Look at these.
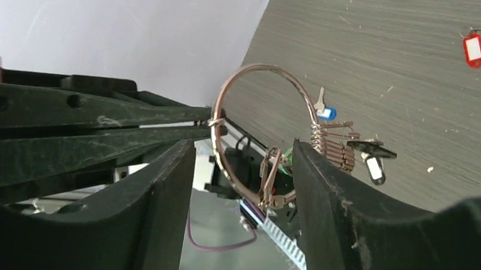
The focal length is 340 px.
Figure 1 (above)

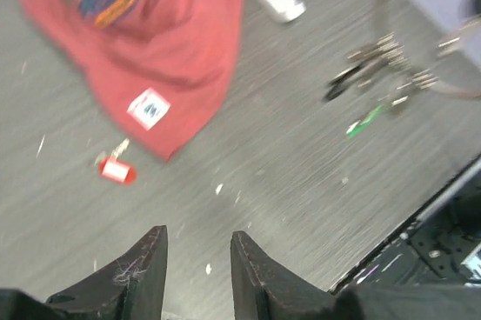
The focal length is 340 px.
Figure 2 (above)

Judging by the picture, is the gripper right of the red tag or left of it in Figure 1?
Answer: Left
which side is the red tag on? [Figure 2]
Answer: Left
